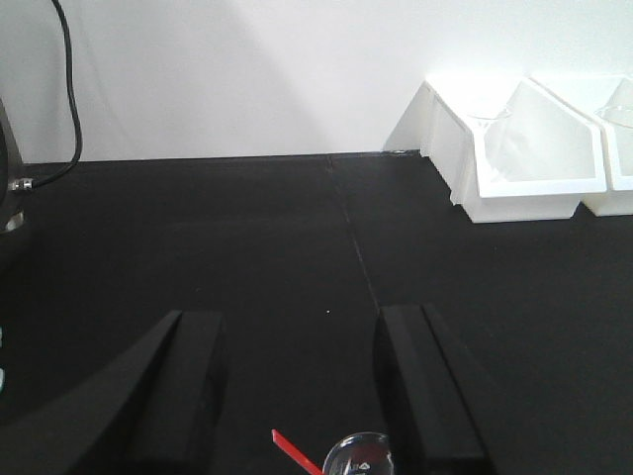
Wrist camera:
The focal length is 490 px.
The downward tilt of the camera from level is 37°.
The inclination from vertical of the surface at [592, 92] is 15°.
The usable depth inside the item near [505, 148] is 10.7 centimetres.
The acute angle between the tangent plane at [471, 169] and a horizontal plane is 86°.
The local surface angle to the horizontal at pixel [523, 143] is 74°.
